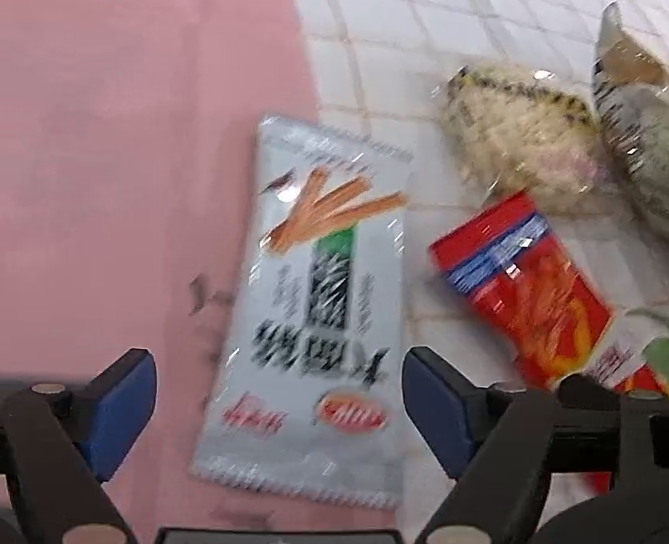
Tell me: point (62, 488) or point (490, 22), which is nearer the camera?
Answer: point (62, 488)
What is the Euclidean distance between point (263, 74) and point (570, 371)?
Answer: about 17.3 cm
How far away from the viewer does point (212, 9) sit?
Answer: about 26.5 cm
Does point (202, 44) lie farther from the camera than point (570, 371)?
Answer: yes
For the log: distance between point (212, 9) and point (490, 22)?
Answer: about 16.8 cm
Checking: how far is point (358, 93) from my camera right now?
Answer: about 26.6 cm
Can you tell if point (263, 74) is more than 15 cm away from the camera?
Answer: yes
